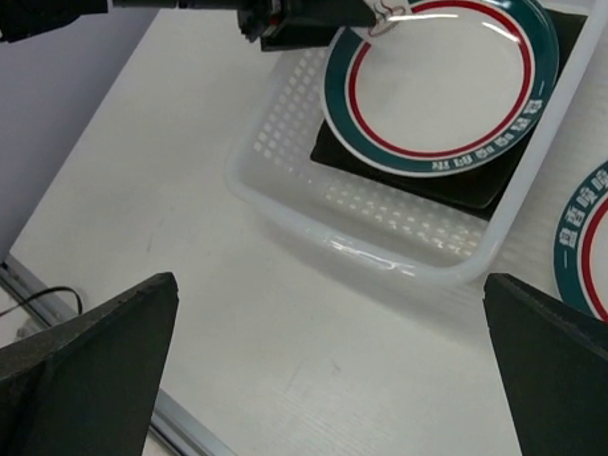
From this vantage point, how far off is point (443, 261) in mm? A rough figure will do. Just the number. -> 448
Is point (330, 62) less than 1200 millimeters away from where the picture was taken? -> yep
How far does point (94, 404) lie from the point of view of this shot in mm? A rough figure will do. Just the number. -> 103
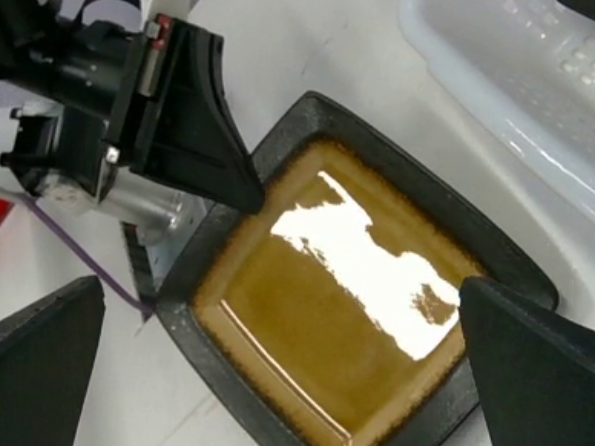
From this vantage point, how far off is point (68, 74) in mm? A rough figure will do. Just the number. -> 374
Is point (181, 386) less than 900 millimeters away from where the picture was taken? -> yep
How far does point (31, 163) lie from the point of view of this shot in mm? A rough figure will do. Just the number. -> 501
